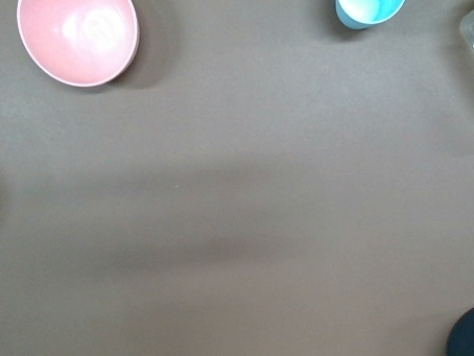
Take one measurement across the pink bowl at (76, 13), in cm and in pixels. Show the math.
Actual size ~ 13.5 cm
Edge pixels: (19, 27), (138, 27)
Size in the image = 138 - 19 = 119 px
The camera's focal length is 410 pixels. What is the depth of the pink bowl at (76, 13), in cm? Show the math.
Depth = focal length * actual size / size in the image = 410 * 13.5 / 119 = 46.5 cm
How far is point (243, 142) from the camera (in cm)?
54.5
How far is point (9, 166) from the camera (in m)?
0.553
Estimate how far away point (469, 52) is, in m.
0.515
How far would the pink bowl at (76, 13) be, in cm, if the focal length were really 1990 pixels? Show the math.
Depth = focal length * actual size / size in the image = 1990 * 13.5 / 119 = 225.8 cm
